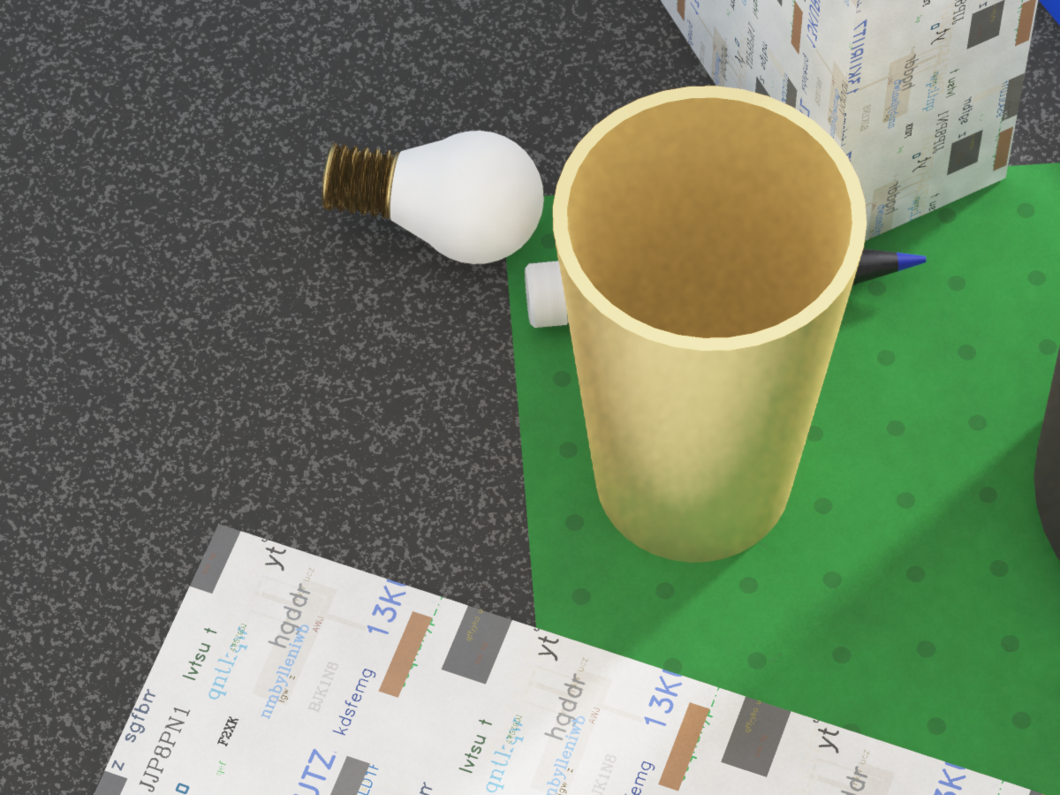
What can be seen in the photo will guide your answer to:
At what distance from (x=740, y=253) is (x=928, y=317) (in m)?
0.081

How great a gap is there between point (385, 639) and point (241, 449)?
6.2 centimetres

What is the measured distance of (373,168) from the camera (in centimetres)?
94.2

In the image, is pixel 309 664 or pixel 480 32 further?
pixel 480 32

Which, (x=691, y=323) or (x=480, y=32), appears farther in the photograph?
(x=480, y=32)

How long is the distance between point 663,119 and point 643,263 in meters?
0.049

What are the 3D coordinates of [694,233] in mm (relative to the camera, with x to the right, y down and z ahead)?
(37, -37, 881)

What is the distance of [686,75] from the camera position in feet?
3.226

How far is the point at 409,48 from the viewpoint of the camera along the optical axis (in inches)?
38.90

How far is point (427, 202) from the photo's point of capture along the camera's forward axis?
935 millimetres

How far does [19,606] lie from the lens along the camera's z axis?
910 mm

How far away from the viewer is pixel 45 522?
92.1 cm

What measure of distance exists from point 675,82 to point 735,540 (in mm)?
136

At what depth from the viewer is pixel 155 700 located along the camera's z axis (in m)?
0.897

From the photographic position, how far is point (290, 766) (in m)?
0.889

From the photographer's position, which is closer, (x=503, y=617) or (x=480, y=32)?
(x=503, y=617)

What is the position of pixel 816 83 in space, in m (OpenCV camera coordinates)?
(0.067, -0.073, 0.910)

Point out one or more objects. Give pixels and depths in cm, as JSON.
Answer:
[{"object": "bulb", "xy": [444, 193], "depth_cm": 93.2}]
